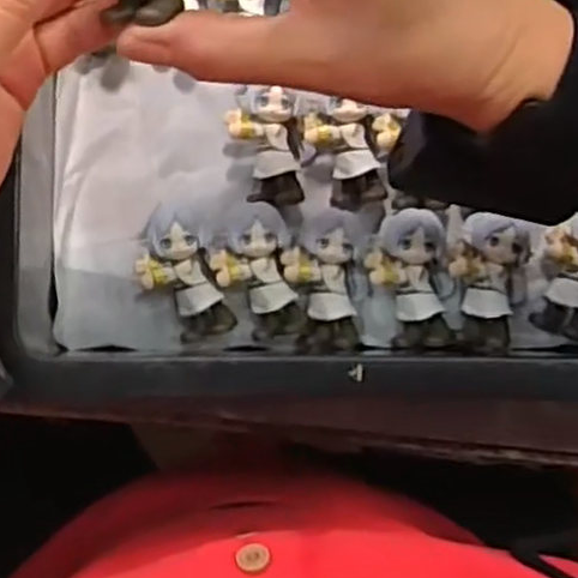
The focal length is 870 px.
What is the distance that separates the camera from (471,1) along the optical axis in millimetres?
276

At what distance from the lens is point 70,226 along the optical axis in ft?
1.289

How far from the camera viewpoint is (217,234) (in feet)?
1.308

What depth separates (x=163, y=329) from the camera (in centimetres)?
39.6

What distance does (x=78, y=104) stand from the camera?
1.307 ft

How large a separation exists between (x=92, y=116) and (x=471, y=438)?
234 mm

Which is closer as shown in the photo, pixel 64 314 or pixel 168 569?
pixel 168 569

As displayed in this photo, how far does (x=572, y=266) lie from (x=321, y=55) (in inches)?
7.79

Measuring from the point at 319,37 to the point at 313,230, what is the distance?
0.479 feet

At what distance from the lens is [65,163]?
394 mm

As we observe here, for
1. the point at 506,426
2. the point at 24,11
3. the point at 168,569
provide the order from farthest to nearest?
the point at 506,426 > the point at 168,569 > the point at 24,11

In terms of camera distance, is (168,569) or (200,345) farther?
(200,345)

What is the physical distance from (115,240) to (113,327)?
0.133ft

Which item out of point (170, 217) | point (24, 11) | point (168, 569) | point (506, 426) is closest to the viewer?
point (24, 11)

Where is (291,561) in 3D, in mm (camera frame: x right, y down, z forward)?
(0, 91, 293)

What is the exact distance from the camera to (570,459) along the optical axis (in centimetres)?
42.7

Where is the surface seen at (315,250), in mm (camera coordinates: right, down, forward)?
(11, -17, 392)

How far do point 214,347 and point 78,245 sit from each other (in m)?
0.078

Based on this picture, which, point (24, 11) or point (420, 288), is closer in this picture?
point (24, 11)

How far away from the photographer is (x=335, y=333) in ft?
1.308

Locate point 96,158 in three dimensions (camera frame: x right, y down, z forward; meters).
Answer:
(-0.091, -0.061, 0.400)

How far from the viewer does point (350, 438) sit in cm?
42.3

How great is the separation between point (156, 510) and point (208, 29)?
0.296 m
